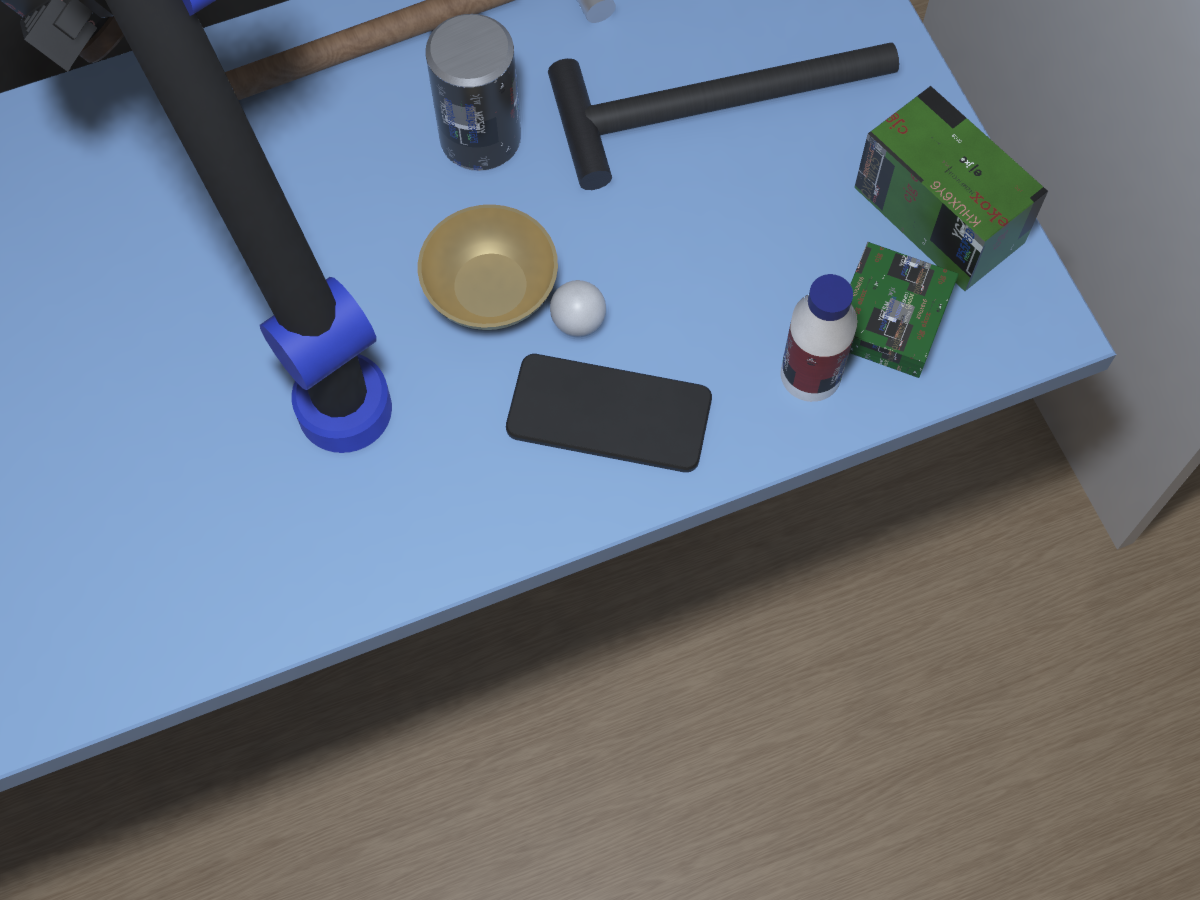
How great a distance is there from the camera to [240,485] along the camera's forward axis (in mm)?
1248

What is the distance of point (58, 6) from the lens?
3.473 feet

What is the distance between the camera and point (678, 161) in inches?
53.43

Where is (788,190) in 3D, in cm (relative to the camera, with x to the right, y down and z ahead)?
(15.1, -20.7, 134.6)

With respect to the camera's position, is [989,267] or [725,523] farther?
[725,523]

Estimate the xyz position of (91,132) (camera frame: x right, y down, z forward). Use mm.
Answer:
(-414, -258, 1371)

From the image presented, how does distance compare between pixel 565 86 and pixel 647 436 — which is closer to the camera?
pixel 647 436

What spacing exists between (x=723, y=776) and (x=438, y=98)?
2.704ft

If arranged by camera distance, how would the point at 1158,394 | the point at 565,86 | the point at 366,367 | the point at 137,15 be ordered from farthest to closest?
the point at 1158,394 → the point at 565,86 → the point at 366,367 → the point at 137,15

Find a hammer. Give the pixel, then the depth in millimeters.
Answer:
(694,99), 1352 millimeters

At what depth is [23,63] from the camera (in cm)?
166.4

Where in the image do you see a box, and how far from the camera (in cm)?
(948, 187), 125.6 cm

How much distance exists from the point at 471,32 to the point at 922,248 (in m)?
0.39

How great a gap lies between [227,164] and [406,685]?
0.91 metres

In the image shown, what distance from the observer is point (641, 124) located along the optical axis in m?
1.36

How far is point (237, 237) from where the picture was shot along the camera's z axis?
1055 millimetres

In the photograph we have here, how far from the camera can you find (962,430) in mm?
1928

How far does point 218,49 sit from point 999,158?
25.30 inches

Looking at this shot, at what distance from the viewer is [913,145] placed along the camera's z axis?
127.0 cm
